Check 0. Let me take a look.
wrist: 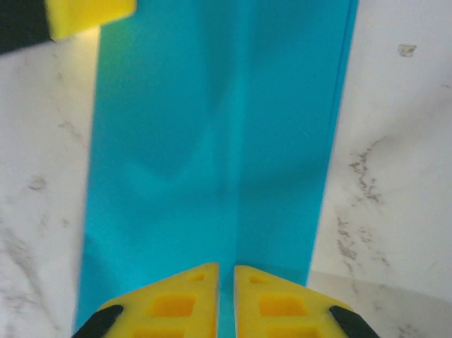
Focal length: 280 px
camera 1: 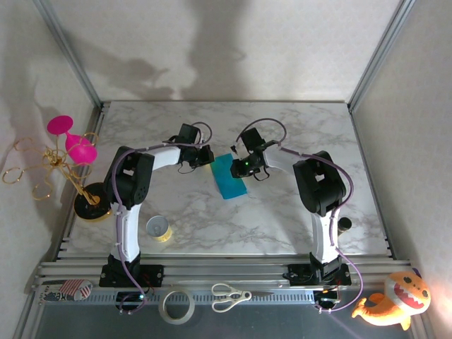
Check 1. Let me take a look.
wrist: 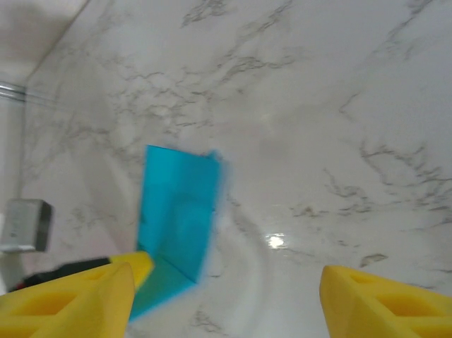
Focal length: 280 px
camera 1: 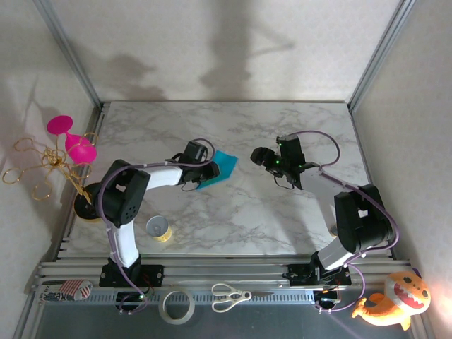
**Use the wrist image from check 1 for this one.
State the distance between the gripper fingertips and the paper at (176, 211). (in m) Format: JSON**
{"estimate_m": 0.168}

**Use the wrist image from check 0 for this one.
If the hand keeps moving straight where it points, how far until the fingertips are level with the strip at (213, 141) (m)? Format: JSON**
{"estimate_m": 0.025}

